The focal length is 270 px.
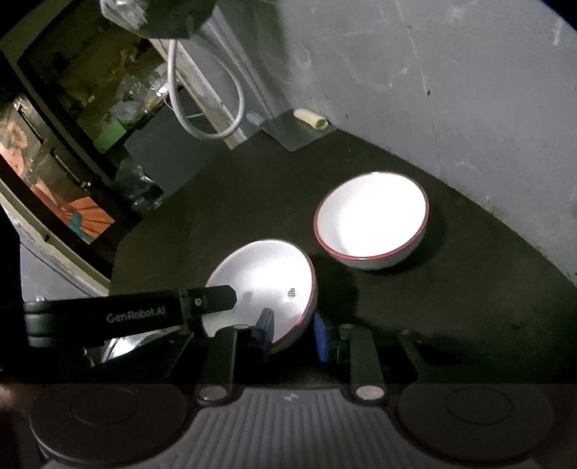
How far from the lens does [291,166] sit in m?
0.352

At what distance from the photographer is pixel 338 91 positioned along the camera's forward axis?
28.5 centimetres

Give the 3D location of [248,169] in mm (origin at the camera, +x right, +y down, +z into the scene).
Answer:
(-71, -129, 407)

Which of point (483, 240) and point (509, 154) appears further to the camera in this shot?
point (483, 240)

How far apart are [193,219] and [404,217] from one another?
31.6 centimetres

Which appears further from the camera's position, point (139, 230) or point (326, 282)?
point (139, 230)

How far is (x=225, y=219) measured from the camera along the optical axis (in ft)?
1.133

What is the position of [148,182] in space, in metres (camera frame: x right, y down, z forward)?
(-0.938, -0.446, 1.509)

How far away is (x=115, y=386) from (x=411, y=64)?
24.5 centimetres

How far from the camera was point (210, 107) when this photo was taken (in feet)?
2.155

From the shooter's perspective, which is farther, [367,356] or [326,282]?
[326,282]

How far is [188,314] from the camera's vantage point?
0.138m

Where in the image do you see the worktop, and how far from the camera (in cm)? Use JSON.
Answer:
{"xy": [216, 202], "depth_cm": 38.7}

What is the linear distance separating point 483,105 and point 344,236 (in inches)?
5.48

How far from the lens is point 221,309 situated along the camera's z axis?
0.532 feet

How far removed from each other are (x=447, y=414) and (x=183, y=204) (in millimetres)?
484

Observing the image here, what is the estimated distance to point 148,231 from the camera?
1.514 feet

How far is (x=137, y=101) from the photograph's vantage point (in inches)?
55.39
